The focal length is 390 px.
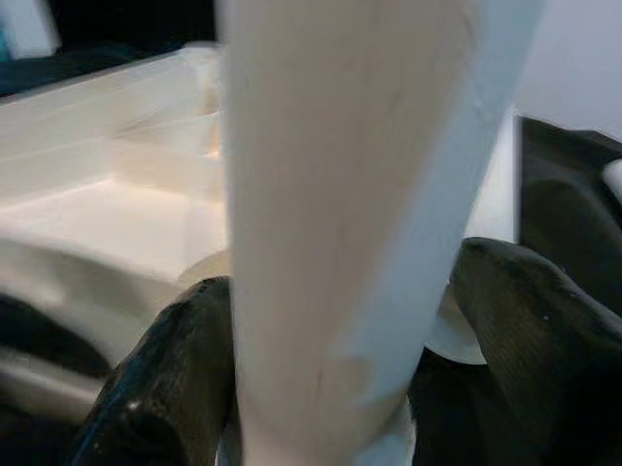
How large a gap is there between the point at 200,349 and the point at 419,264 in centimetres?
3.9

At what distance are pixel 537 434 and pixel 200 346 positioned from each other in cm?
5.7

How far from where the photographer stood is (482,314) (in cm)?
7.2

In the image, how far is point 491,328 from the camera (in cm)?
7.0

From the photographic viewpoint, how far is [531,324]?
65 millimetres

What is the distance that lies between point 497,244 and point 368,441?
4.6 centimetres

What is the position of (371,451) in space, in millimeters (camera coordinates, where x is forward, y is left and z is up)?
(69, -11, -40)

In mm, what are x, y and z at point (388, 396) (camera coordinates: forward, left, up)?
(67, -13, -29)

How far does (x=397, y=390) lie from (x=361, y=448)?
0.46 inches

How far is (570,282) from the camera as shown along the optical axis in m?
0.070

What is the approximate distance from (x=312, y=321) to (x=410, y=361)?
21mm

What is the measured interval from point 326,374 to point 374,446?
0.71 inches

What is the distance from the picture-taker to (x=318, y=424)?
0.066 meters

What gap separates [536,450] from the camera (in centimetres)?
6.4

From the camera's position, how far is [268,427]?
0.069m

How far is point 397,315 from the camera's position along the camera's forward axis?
0.065m

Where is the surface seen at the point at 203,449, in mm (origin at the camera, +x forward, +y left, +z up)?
(64, 18, -36)

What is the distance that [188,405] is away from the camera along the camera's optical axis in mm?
61
